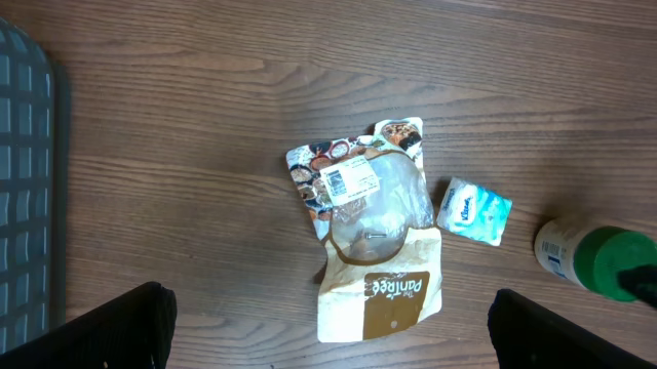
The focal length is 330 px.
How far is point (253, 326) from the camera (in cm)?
37.0
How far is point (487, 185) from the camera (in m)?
0.374
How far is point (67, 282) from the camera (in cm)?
35.9
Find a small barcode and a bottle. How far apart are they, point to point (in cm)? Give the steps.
Small barcode: at (339, 190), depth ≈ 31.5 cm
Bottle: at (585, 250), depth ≈ 30.8 cm
Gap across the image ≈ 23.7 cm
Depth gap = 31.5 − 30.8 = 0.7 cm
Total distance = √(gap across the image² + depth gap²) = √(23.7² + 0.7²) = 23.7 cm
